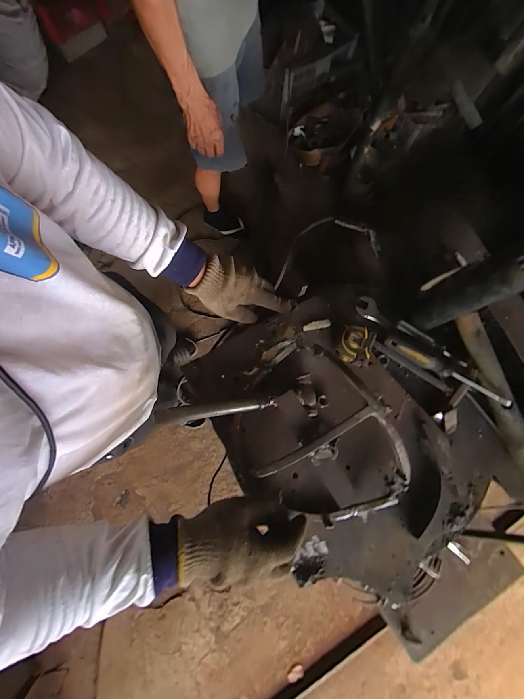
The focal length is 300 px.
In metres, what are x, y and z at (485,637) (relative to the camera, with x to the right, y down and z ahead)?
(0.735, 0.953, 1.147)

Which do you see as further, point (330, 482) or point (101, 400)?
point (330, 482)

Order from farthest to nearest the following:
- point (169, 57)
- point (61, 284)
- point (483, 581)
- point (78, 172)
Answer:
point (483, 581)
point (169, 57)
point (78, 172)
point (61, 284)

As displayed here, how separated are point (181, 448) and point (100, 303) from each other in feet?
3.451

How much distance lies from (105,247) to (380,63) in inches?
62.65

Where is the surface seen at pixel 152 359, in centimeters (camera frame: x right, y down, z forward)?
(-15.8, 1.0, 41.1)

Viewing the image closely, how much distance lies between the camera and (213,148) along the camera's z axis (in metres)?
0.648

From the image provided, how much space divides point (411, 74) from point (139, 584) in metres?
1.854

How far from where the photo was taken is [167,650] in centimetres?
109.0

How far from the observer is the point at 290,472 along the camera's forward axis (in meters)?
0.460

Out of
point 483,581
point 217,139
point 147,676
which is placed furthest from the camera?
point 147,676

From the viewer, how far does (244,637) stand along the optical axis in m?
1.126

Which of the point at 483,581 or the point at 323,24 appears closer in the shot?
the point at 483,581

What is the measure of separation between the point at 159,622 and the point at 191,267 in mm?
1300

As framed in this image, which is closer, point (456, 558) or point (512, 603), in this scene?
point (456, 558)

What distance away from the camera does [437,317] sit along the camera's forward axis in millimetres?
472

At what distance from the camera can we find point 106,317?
303 mm

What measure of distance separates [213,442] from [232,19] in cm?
125.0

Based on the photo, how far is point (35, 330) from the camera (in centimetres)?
22.1

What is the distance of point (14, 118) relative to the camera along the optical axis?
223 millimetres

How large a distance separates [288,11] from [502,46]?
0.891 metres

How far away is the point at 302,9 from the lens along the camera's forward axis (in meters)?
1.218

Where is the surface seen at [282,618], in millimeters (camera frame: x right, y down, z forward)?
(61, 954, 1157)
